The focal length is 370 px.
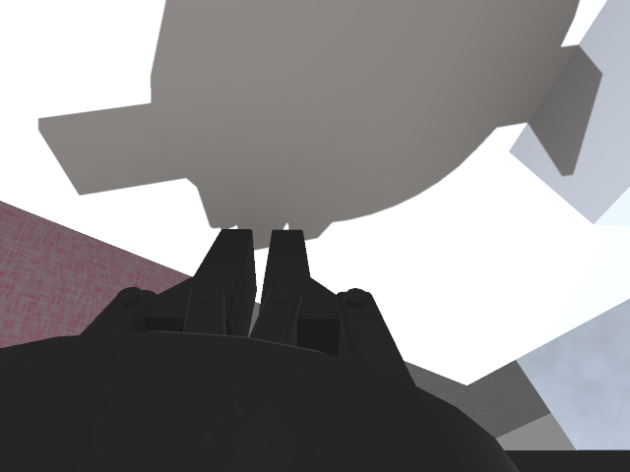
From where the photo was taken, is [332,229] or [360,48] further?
[332,229]

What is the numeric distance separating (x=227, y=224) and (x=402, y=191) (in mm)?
57

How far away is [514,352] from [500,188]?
0.165m

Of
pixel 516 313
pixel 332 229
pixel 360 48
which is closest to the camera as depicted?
pixel 360 48

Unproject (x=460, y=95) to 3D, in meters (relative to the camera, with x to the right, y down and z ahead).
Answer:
(0.040, -0.038, 0.100)

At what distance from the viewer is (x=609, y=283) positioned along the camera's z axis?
0.207 meters

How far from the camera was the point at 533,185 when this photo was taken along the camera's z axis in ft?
0.437

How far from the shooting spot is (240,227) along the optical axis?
11.4 centimetres

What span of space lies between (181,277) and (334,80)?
61.7 centimetres

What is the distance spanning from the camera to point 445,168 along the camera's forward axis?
0.117 m

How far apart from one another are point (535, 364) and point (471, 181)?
550mm

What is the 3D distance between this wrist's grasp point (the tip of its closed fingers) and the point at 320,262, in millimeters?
31

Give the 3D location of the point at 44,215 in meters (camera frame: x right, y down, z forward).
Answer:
(-0.071, -0.005, 0.096)

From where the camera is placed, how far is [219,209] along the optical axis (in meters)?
0.107

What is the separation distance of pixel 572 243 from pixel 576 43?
10.1cm

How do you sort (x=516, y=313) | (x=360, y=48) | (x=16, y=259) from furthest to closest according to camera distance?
(x=16, y=259) → (x=516, y=313) → (x=360, y=48)

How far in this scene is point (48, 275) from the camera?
470mm

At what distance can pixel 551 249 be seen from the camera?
167 mm

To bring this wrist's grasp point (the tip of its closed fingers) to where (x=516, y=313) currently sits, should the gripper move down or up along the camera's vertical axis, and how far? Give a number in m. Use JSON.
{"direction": "down", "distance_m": 0.035}

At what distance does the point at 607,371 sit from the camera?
0.492 m

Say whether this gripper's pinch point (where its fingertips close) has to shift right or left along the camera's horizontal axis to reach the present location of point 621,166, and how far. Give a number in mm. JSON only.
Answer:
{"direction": "right", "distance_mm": 89}

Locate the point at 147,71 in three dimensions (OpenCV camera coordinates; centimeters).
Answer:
(-3.6, -3.5, 7.8)

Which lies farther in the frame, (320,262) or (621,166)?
(320,262)

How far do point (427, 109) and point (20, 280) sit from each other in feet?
1.707

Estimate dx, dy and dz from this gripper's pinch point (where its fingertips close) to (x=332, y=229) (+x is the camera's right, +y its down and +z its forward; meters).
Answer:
(0.021, -0.010, 0.015)

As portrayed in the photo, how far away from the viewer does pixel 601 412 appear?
47.8 centimetres
